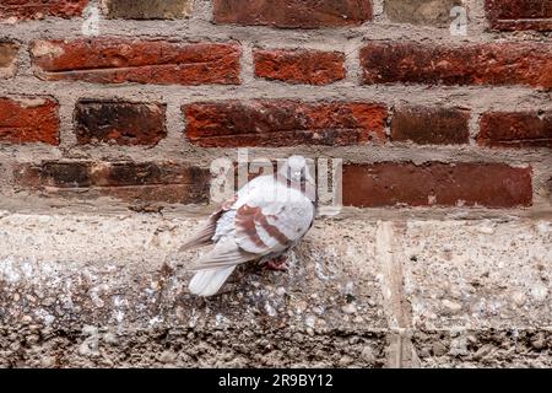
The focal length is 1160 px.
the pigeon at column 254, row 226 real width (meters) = 0.1
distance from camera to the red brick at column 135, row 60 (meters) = 1.4
